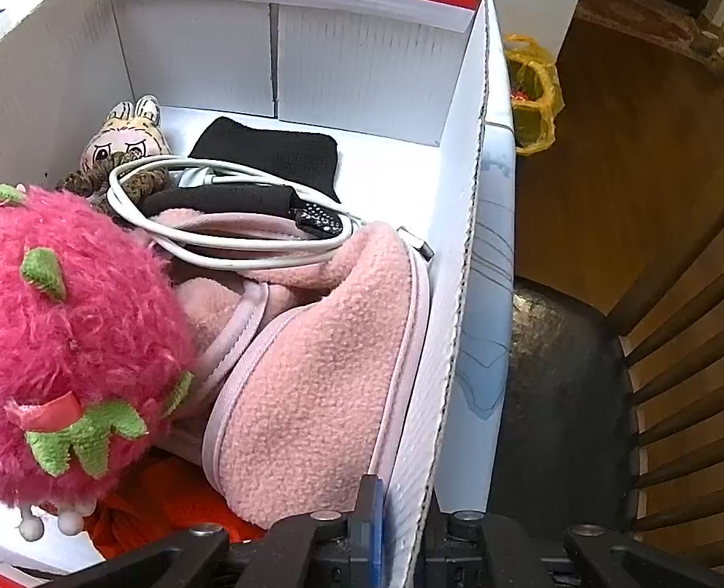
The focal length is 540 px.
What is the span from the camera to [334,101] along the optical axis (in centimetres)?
28.6

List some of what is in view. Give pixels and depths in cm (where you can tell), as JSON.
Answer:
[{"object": "white cable", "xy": [224, 245]}, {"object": "red-and-white cardboard box", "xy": [451, 280]}, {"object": "pink fleece pouch", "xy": [319, 376], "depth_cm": 15.7}, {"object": "pink dragon-fruit plush", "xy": [28, 345], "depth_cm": 11.3}]

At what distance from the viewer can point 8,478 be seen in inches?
4.50

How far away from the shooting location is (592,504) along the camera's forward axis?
507 millimetres

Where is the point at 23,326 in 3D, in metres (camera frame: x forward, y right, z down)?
(0.113, -0.082, 0.005)

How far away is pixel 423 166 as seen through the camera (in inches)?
11.81

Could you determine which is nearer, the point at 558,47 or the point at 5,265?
the point at 5,265

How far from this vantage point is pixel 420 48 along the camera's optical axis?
0.246m

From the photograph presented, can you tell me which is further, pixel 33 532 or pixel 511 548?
pixel 33 532

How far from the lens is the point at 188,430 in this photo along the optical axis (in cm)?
16.9

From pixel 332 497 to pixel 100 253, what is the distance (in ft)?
0.316

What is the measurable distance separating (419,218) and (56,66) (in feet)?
0.689

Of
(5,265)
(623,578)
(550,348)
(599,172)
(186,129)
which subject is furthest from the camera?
(599,172)

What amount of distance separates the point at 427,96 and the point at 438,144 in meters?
0.034

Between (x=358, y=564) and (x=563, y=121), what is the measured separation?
1.746 metres

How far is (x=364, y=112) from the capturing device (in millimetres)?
288

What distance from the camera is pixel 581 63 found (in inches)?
72.24

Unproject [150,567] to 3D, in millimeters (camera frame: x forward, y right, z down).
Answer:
(70, -32, 40)
